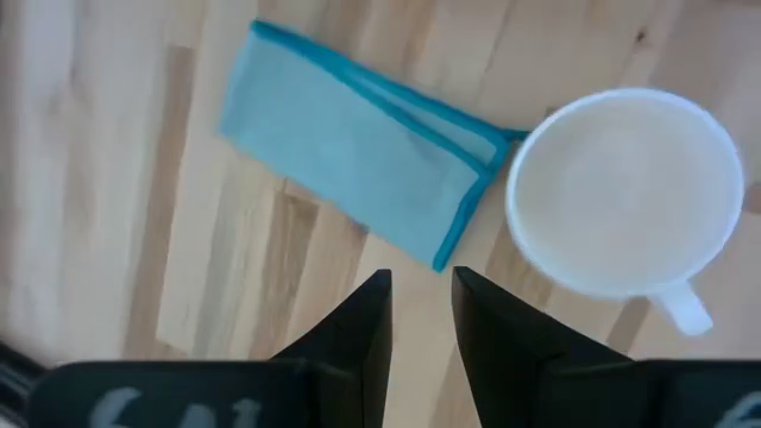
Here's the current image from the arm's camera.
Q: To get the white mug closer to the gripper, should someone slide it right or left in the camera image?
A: Left.
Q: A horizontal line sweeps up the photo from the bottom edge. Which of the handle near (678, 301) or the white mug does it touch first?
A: The handle.
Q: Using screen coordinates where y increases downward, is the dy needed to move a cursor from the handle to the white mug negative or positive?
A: Negative.
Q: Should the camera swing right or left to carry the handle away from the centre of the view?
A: Left.
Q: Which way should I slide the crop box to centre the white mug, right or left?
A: Right.
